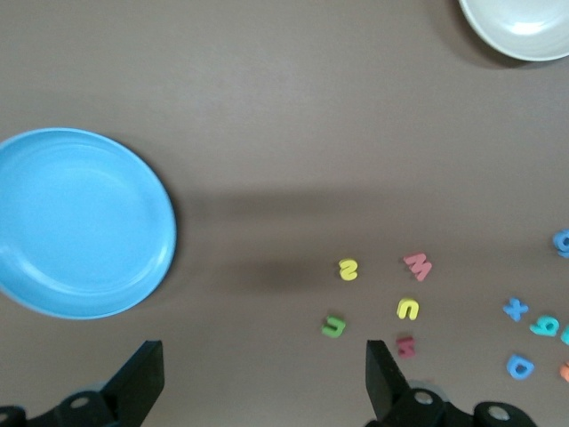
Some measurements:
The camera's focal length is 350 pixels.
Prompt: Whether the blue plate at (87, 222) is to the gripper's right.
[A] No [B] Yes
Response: A

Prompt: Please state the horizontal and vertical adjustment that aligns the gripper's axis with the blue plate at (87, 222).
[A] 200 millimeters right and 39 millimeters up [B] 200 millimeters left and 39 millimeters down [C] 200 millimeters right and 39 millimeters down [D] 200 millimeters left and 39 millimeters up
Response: D

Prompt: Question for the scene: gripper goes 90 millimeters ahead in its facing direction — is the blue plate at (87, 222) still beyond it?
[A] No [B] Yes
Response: B

